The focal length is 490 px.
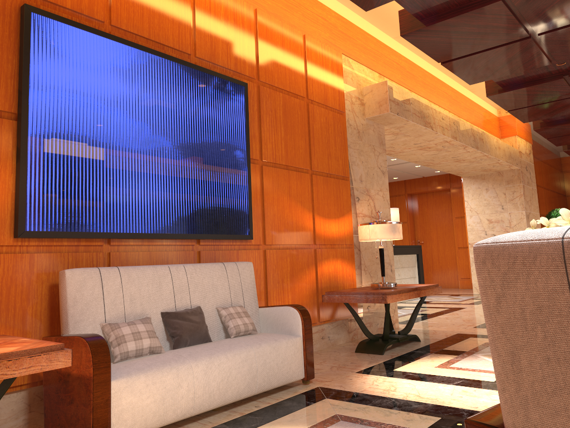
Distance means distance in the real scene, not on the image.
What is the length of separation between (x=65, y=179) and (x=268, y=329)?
1.88m

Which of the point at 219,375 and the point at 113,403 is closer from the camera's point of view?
the point at 113,403

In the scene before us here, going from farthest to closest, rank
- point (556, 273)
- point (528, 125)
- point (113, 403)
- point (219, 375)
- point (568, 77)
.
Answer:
point (528, 125), point (568, 77), point (219, 375), point (113, 403), point (556, 273)

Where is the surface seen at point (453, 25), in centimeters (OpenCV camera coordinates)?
(176, -176, 514)

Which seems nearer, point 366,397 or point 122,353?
point 122,353

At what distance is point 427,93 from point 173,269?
609cm

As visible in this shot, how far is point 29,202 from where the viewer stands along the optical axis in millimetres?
2948

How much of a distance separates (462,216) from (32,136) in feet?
38.8

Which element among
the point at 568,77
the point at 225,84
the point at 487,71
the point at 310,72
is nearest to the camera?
the point at 225,84

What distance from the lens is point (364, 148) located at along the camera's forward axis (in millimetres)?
6370

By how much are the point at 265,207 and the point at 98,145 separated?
1.76 m

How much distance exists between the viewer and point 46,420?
2.67m

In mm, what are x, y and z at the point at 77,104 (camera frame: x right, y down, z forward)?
(-1371, -593, 3262)

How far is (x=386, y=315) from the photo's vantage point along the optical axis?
4775mm

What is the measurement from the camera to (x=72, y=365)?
2.54 meters

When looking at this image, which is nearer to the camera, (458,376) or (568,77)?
(458,376)

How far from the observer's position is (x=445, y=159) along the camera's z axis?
9468 millimetres

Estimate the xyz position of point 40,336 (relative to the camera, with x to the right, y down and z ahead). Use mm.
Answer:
(-1463, 850, 2956)

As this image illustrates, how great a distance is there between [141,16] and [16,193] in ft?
5.59

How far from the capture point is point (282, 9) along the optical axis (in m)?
5.31

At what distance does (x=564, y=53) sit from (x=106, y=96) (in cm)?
542

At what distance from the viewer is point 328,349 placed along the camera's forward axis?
16.9 feet

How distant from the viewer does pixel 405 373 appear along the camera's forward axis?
3922 mm
